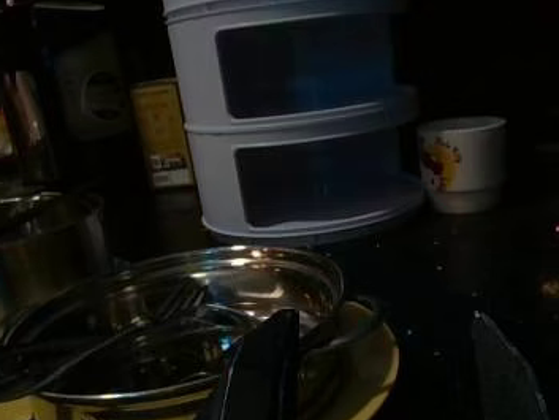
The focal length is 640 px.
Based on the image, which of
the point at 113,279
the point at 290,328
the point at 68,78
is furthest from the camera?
the point at 68,78

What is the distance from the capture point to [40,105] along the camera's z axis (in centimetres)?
84.1

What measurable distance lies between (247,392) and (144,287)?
32.4 cm

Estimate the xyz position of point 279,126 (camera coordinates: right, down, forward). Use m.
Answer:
(0.001, -0.072, 0.557)

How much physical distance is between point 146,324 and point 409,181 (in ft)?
1.24

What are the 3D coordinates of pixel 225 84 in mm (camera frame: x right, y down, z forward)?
(-45, -108, 566)

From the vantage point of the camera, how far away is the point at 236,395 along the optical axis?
0.08 metres

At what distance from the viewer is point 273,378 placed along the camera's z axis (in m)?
0.09

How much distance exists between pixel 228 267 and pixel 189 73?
25.7cm

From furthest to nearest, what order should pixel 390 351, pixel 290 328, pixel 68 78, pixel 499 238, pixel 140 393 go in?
pixel 68 78 → pixel 499 238 → pixel 390 351 → pixel 140 393 → pixel 290 328

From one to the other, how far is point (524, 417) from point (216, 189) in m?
0.54

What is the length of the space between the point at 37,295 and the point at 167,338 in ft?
0.53

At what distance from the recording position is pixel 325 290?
33.4cm

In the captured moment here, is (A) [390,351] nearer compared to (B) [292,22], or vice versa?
(A) [390,351]

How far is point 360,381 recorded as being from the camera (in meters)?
0.31

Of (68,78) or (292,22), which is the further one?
(68,78)

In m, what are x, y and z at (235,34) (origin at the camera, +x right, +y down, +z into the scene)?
(-0.037, -0.154, 0.575)

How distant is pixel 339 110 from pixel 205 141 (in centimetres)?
13.0

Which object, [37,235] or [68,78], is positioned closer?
[37,235]

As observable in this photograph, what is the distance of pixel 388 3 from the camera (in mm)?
561

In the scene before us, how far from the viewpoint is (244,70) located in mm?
587

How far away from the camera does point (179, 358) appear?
1.144ft

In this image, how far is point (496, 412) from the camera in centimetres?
9.2
